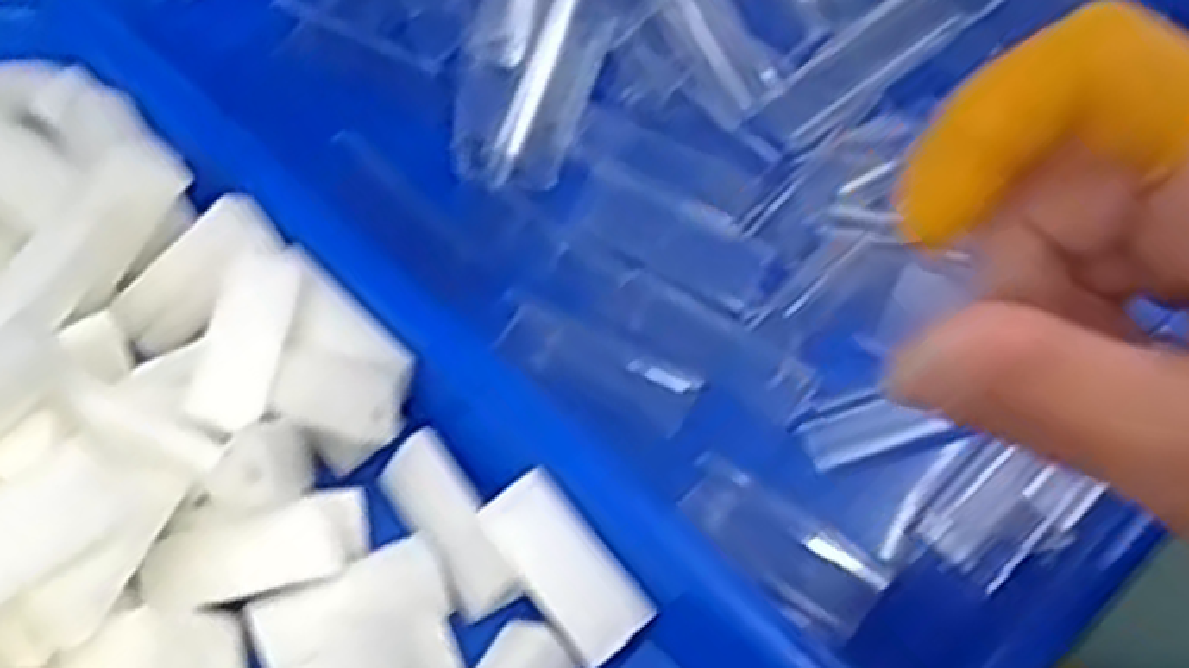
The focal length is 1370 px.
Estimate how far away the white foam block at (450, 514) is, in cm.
33.2
